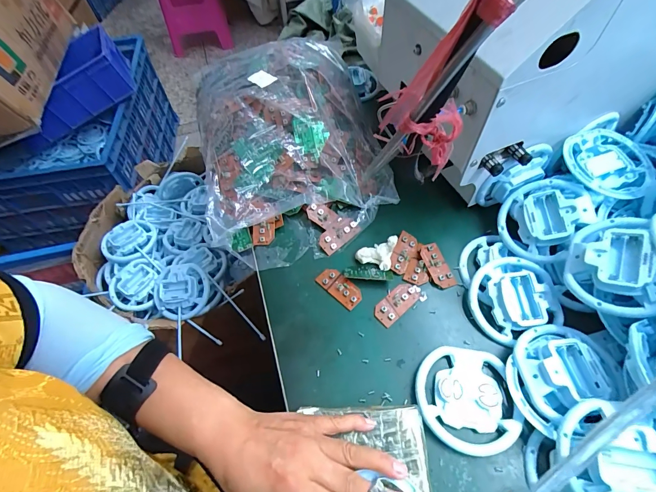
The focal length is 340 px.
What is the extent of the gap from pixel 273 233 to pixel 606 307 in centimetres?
38.3

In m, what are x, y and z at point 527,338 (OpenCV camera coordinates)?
(0.216, 0.101, 0.370)

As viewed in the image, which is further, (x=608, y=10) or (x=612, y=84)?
(x=612, y=84)

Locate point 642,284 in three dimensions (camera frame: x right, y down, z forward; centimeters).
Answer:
(29.0, 3.5, 31.4)

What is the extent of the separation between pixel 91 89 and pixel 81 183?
311mm

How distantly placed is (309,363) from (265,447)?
0.374ft

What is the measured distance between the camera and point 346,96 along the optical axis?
528 mm

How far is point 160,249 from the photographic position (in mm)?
743

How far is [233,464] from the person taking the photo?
27.1 centimetres

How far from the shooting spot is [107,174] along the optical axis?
107.8 centimetres

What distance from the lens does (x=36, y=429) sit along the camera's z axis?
0.17 meters

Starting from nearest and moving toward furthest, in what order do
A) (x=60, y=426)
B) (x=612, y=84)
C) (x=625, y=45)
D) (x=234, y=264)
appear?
(x=60, y=426)
(x=625, y=45)
(x=612, y=84)
(x=234, y=264)

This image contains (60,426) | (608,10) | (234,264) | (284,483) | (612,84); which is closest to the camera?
(60,426)

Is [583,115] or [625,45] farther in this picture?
[583,115]

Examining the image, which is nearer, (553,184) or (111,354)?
(111,354)

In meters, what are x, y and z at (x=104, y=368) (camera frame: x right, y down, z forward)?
(-0.190, 0.104, 0.290)

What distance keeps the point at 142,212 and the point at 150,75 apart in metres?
1.00

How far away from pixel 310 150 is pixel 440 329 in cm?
30.2

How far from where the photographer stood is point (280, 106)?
1.614 feet

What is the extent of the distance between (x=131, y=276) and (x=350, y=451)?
0.53 meters

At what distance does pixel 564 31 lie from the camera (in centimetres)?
28.7

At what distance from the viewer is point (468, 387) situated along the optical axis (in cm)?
35.1

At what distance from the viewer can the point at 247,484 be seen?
0.860ft
